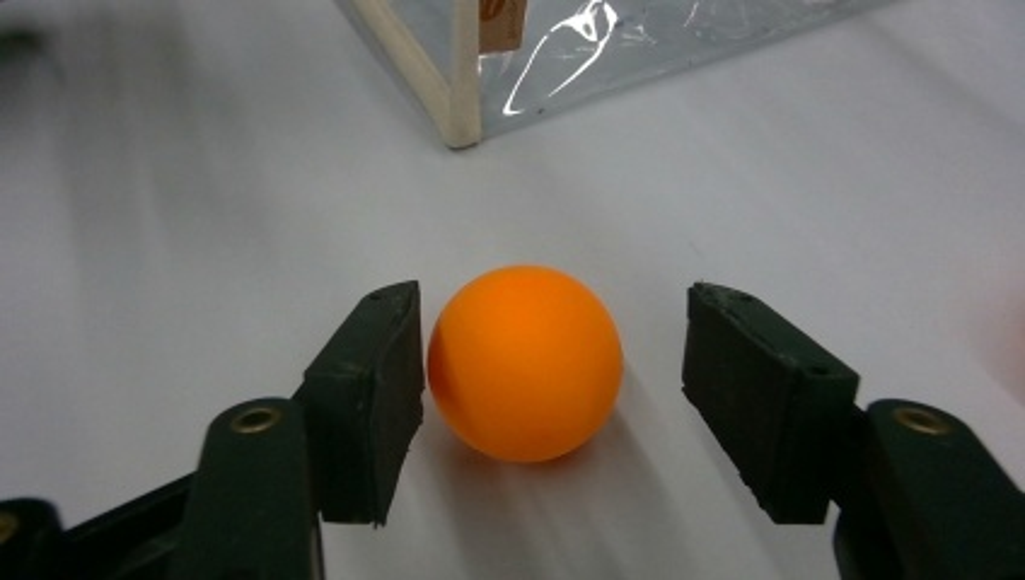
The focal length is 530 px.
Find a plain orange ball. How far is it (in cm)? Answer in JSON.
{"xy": [525, 351], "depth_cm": 9.3}
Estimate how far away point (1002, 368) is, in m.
0.135
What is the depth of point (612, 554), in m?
0.110
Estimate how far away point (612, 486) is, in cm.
11.7
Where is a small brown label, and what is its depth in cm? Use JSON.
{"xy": [506, 30], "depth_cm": 15.6}
